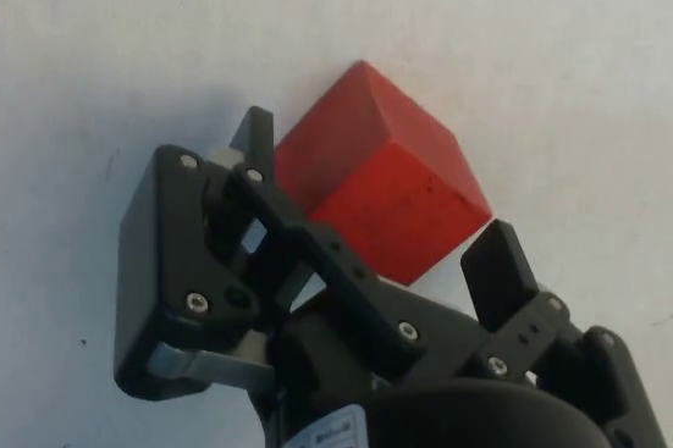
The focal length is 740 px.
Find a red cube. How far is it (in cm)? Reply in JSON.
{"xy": [370, 165], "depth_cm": 21.0}
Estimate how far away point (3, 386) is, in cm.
33.1
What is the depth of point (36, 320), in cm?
30.6
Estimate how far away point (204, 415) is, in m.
0.362
